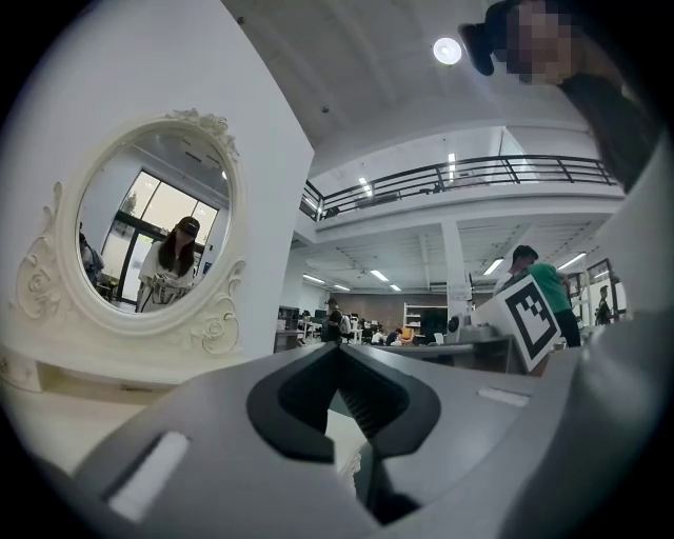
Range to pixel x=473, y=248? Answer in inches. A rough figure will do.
122
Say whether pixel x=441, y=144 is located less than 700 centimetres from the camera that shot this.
Yes
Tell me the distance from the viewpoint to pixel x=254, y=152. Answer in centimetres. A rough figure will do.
56
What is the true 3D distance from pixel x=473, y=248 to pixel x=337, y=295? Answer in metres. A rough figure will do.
4.08
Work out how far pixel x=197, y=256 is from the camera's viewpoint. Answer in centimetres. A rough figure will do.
39
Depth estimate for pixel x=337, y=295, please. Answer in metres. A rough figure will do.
5.18
